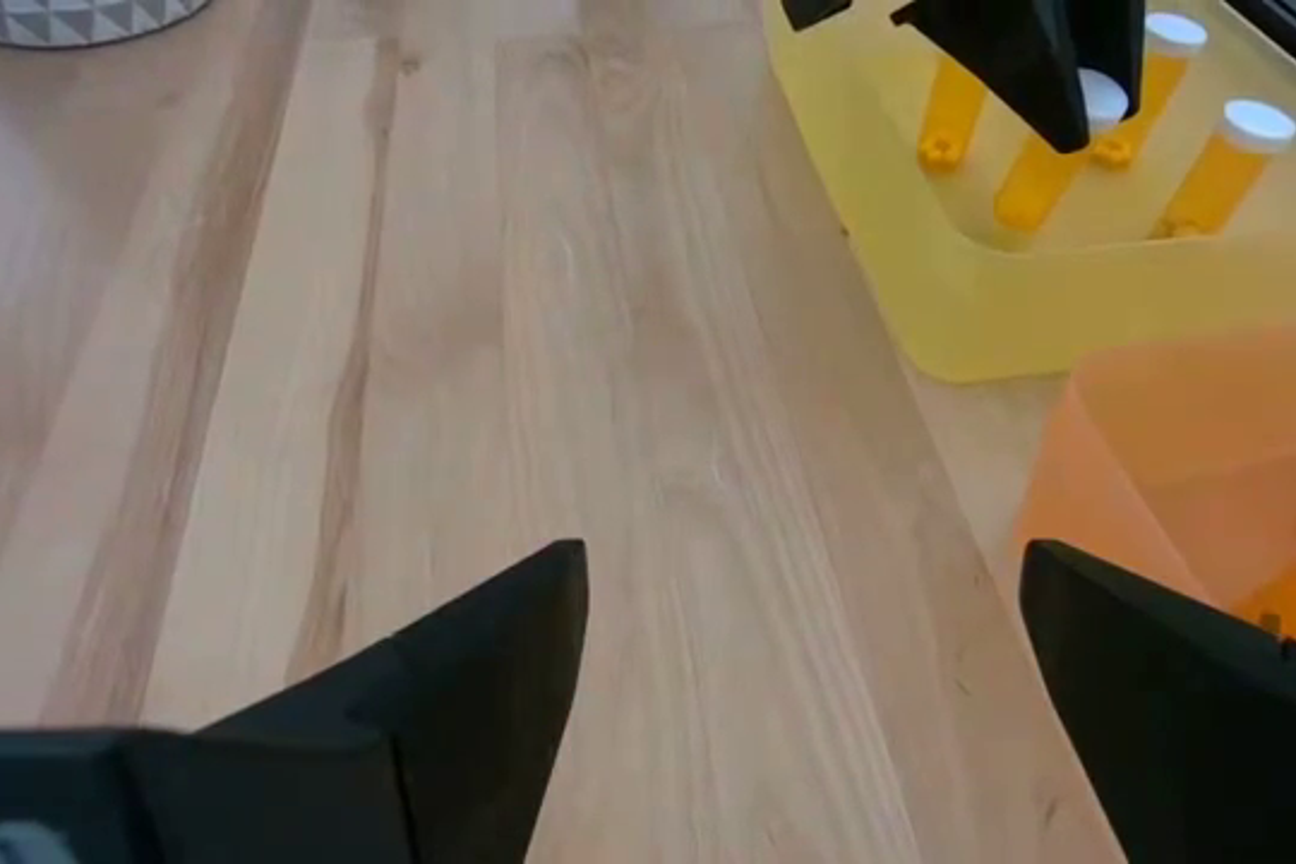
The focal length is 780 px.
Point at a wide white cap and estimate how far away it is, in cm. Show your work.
Pixel: (1256, 123)
Edges: (1222, 115), (1292, 139)
Size in pixels = sqrt((1292 - 1222)**2 + (139 - 115)**2) = 74 px
Physical size ~ 2.5 cm
Distance = focal length * physical size / size in pixels = 780 * 2.5 / 74 = 26.4 cm
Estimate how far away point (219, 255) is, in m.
0.29
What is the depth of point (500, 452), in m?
0.25
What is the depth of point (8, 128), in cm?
33.1
